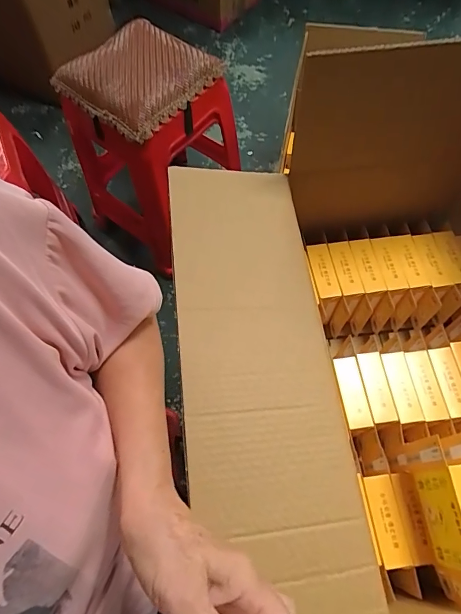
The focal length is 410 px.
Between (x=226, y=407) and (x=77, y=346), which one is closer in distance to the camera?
(x=77, y=346)

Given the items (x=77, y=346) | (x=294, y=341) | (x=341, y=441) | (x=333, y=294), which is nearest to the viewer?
(x=77, y=346)

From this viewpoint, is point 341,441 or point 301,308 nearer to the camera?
point 341,441

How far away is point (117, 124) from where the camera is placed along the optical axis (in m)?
0.923

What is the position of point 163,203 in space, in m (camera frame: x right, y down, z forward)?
(-0.169, -0.260, 1.024)

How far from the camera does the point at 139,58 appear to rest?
1.025m

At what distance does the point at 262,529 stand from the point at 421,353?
386mm

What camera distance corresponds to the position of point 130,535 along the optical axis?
0.248 m

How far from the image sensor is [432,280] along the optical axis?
671mm

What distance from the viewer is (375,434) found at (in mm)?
574

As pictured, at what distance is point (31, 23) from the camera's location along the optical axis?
5.198 feet

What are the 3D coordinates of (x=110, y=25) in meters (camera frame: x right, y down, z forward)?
(-0.532, -1.252, 1.812)

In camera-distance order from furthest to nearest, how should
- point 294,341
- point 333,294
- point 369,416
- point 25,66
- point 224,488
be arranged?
point 25,66 > point 333,294 > point 369,416 > point 294,341 > point 224,488

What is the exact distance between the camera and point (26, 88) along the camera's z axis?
175.9 cm

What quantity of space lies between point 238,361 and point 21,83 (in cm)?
188.7

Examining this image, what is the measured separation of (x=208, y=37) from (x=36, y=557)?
2399 millimetres

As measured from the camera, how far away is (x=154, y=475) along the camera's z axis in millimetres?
281

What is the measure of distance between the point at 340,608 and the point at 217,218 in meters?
0.460

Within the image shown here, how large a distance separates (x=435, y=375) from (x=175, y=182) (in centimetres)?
47.2

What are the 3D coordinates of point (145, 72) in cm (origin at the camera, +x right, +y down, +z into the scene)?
(-20.4, -56.6, 98.2)

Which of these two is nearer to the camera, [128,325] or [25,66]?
[128,325]

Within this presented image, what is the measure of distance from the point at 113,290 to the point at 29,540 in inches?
6.67

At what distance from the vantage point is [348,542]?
384 mm
